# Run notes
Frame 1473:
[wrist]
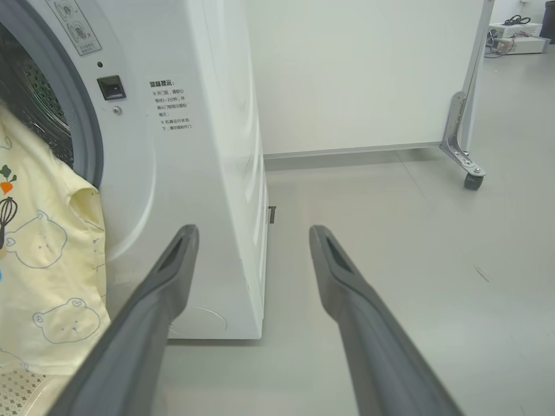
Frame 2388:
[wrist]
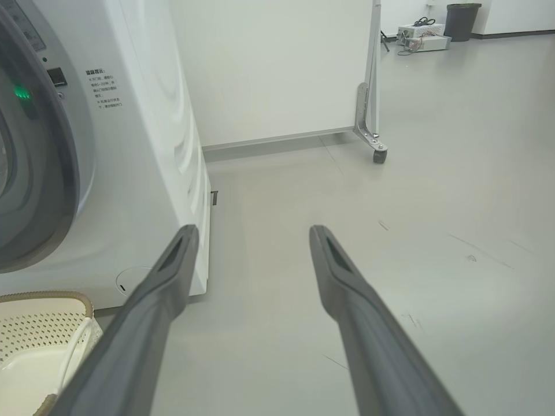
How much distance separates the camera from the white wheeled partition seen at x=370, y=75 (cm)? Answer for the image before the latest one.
85.0 cm
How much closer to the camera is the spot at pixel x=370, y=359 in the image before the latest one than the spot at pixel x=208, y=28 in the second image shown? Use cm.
78.0 cm
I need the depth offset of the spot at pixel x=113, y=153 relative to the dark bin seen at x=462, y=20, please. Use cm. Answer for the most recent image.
-255.7 cm
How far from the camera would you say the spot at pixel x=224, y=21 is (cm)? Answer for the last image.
84.5 cm
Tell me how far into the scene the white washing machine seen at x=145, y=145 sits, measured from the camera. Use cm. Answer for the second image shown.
36.6 cm
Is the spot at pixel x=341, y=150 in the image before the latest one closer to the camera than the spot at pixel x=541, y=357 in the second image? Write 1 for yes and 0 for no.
0
